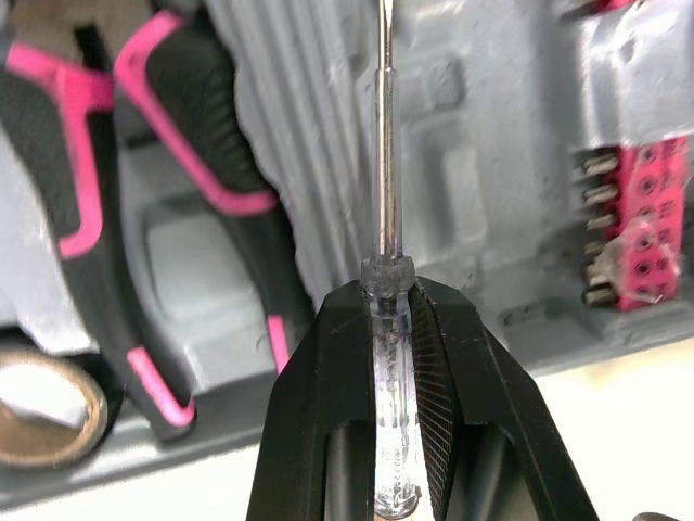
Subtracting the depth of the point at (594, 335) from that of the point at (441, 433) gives -55 mm.
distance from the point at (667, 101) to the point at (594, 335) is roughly 63 mm
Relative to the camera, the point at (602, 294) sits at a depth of 122 mm.
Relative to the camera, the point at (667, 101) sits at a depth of 101 mm.
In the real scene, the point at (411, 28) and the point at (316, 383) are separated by 77 mm, point to point.
